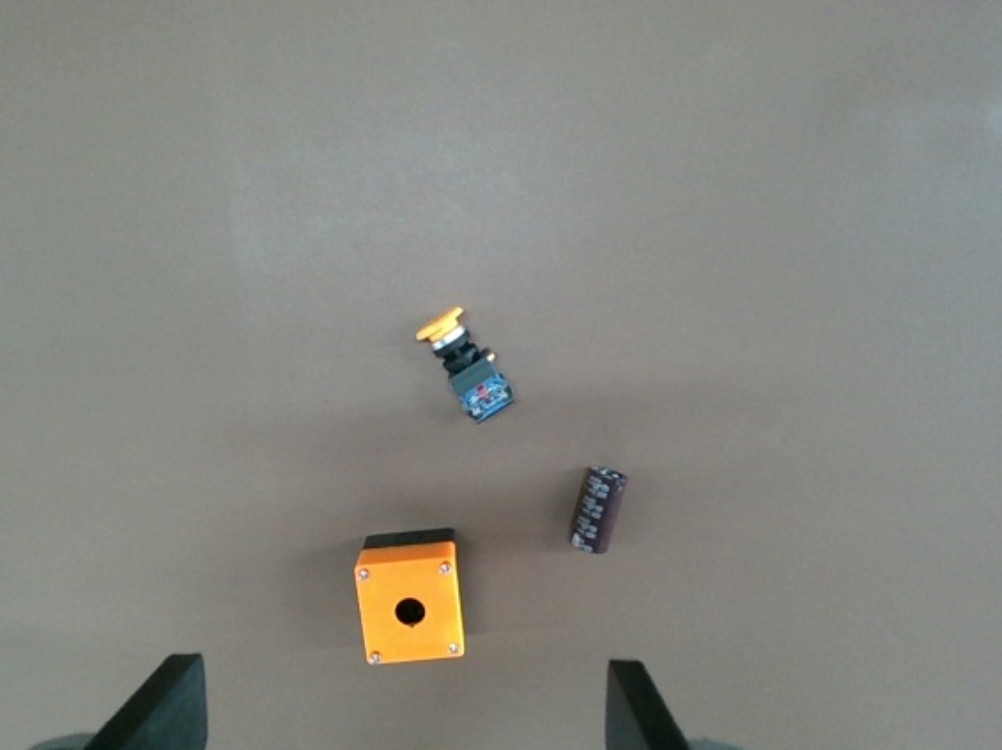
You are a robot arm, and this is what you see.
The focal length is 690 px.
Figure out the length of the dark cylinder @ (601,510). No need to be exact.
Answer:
close to 7 centimetres
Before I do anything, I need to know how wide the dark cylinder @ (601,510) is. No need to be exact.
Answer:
Close to 3 centimetres.
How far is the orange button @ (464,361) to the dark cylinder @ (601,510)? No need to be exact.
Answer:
Just about 15 centimetres.
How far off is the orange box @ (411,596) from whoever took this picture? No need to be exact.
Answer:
Approximately 49 centimetres.
